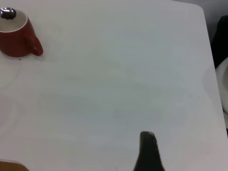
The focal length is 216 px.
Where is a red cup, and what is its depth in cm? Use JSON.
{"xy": [14, 39], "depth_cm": 50.2}
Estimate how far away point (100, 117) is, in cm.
49.6
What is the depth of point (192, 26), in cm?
68.2
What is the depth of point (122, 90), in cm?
53.9
